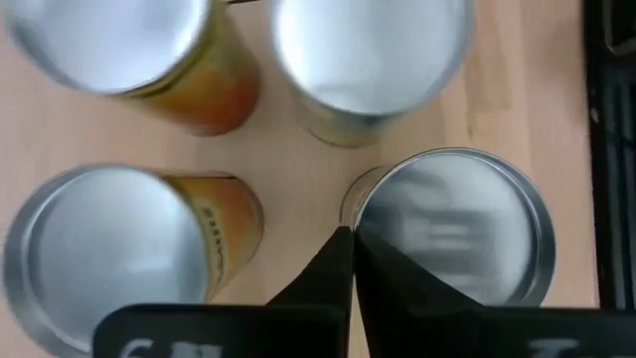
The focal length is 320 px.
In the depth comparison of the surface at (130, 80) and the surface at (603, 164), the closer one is the surface at (130, 80).
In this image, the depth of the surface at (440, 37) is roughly 110 mm.
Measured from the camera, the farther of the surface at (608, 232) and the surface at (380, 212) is the surface at (608, 232).
